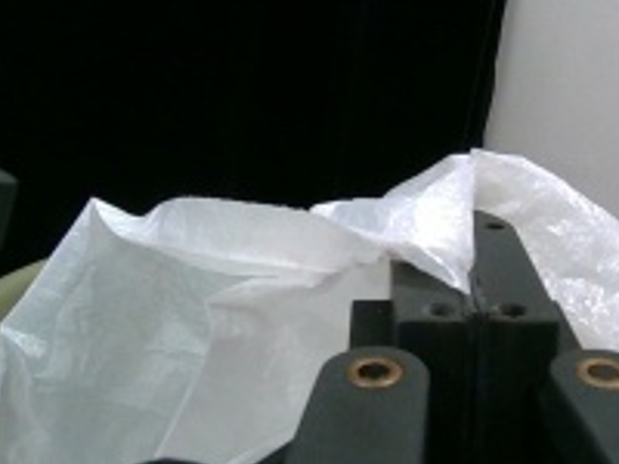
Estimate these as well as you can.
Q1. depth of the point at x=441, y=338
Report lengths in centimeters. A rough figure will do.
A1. roughly 8 centimeters

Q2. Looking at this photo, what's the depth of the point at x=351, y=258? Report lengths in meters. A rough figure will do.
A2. roughly 0.12 meters

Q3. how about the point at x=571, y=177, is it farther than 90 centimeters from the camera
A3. yes

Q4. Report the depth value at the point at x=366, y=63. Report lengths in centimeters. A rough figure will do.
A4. roughly 163 centimeters

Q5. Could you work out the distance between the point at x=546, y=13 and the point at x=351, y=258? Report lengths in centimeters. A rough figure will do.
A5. roughly 183 centimeters

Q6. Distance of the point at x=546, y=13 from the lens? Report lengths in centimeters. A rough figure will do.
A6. roughly 174 centimeters

